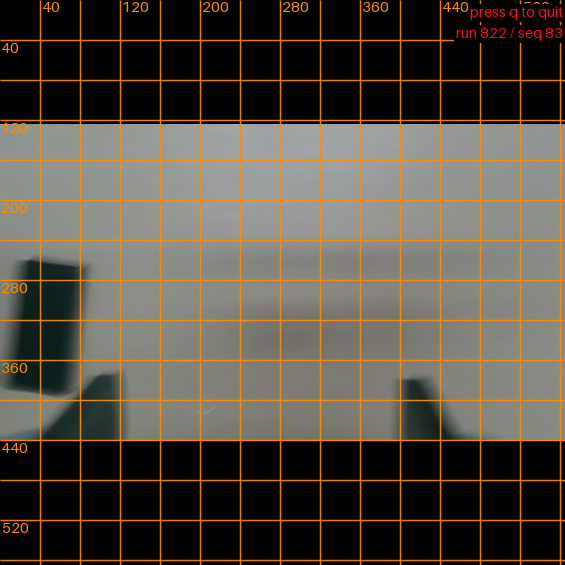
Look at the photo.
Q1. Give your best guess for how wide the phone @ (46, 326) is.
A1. 7.4cm

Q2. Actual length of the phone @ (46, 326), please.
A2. 15.8cm

